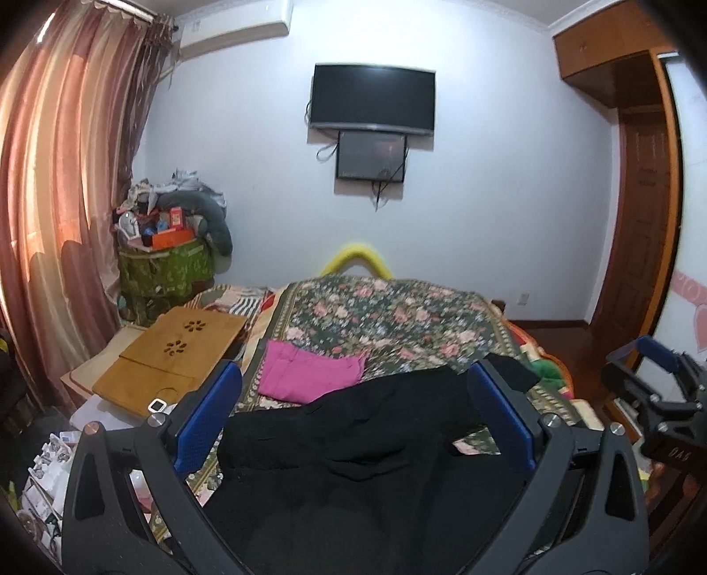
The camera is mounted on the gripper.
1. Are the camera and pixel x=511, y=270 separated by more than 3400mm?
No
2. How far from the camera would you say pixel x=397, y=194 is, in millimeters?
About 1569mm
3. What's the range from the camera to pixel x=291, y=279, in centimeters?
About 179cm
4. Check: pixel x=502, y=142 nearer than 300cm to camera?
Yes
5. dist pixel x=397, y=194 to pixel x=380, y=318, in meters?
About 0.98m
